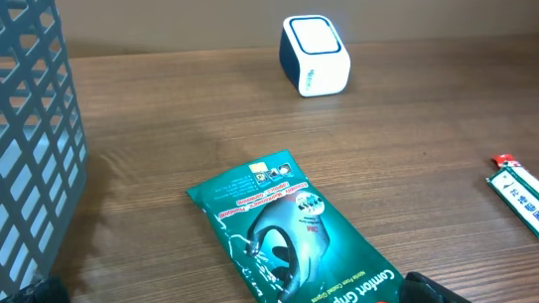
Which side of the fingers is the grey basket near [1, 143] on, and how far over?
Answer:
0.141 metres left.
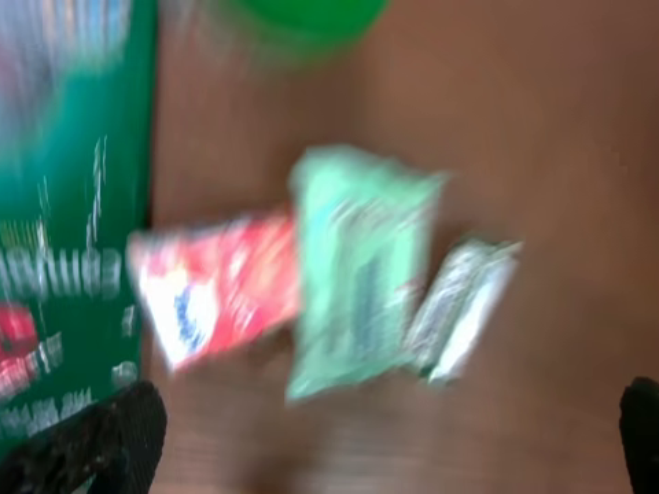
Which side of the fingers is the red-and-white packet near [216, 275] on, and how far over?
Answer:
0.081 metres left.
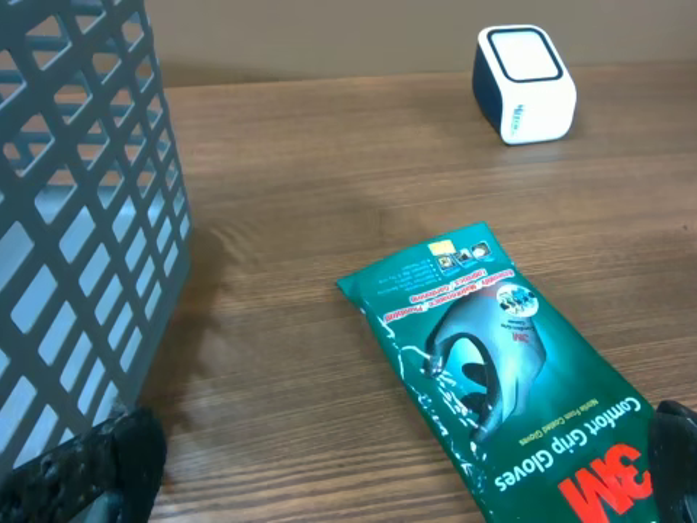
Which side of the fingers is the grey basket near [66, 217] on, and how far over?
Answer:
0.141 metres left.
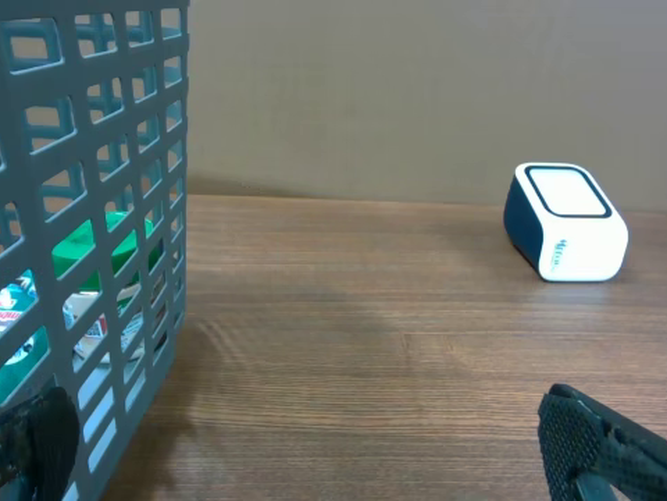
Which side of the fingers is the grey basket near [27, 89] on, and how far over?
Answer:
0.083 metres left.
